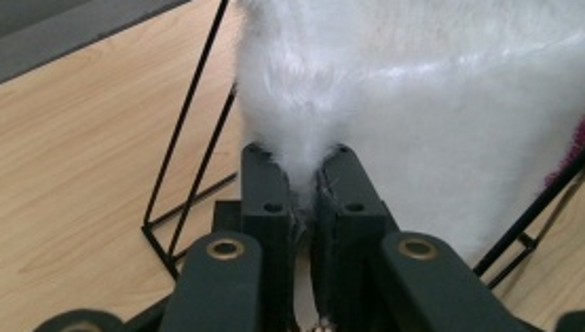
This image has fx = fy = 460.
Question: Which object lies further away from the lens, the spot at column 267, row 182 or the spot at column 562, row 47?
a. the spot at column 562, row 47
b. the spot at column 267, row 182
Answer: a

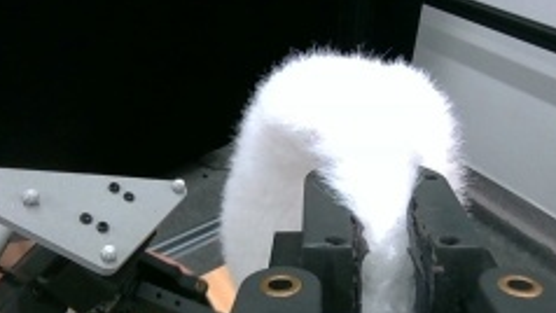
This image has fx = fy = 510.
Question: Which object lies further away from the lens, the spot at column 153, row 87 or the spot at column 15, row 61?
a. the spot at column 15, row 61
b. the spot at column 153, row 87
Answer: b

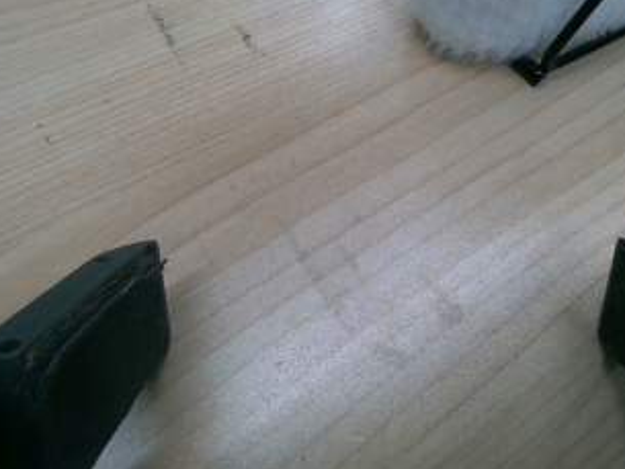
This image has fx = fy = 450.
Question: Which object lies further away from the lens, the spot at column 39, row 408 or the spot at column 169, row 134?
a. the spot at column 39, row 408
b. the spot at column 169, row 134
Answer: b

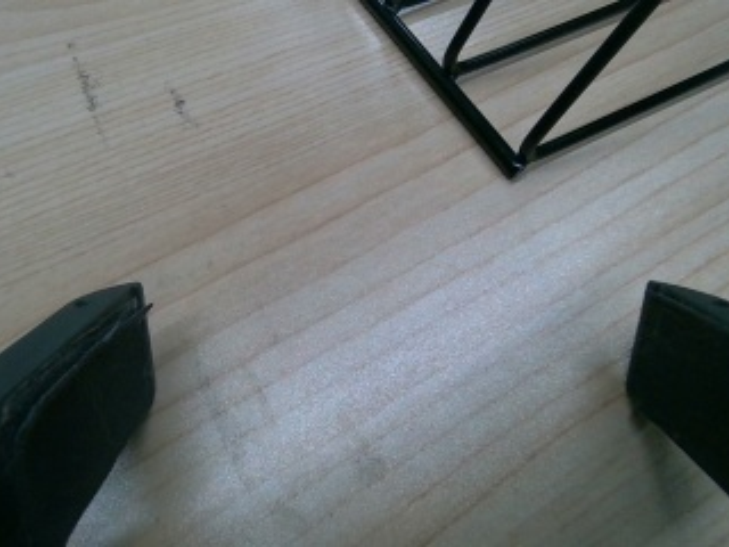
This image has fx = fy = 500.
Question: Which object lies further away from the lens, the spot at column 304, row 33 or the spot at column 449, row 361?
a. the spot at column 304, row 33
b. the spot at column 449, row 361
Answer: a

